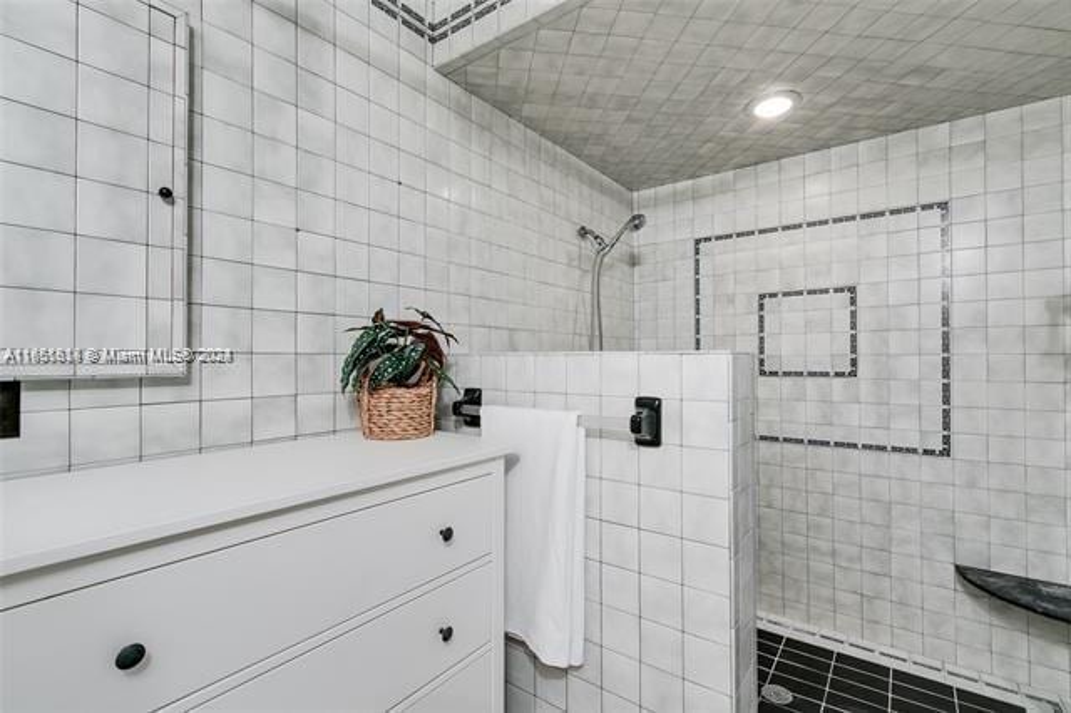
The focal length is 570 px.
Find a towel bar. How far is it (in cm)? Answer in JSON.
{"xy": [635, 430], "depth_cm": 140.0}
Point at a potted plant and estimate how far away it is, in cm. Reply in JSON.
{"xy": [397, 375], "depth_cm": 151.2}
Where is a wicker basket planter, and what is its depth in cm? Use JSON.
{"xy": [399, 410], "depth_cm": 150.3}
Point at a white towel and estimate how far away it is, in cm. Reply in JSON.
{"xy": [544, 528], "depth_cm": 155.2}
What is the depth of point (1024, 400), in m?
2.078
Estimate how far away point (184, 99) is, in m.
1.294
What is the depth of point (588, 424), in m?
1.511
